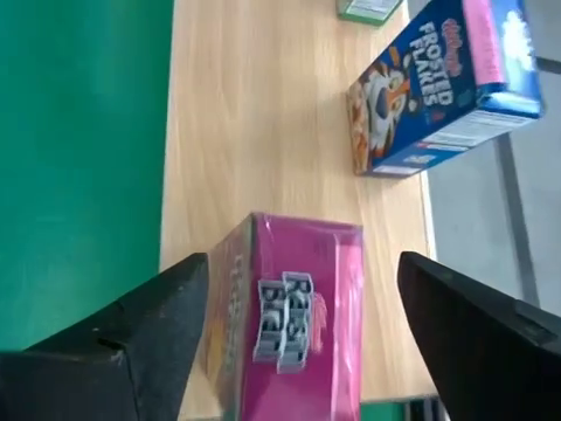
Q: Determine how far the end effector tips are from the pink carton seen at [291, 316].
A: My estimate: 1.5 cm.
